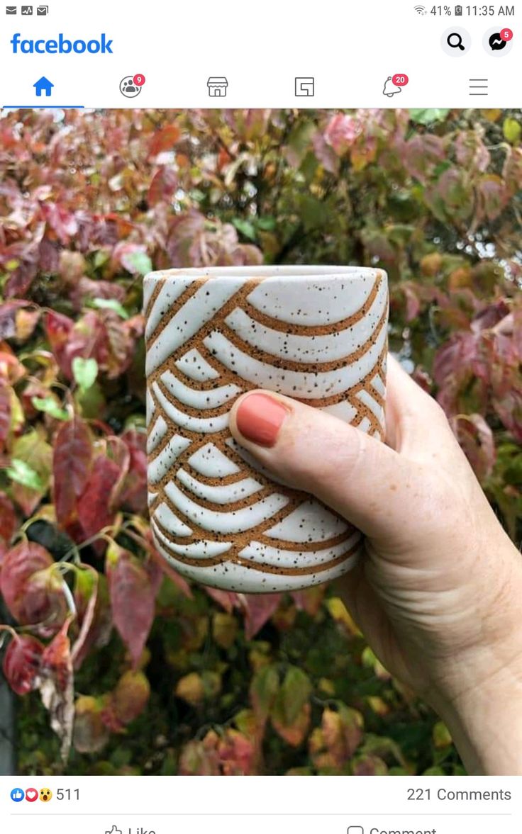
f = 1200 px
[request] how long is the red leaf at (130, 599)
Measure in centimeters. Digits only.
[reply] 6.4
[request] how far away is the red leaf at (130, 599) from the camera in this shot
Measure in centimeters. Digits only.
[reply] 62.0
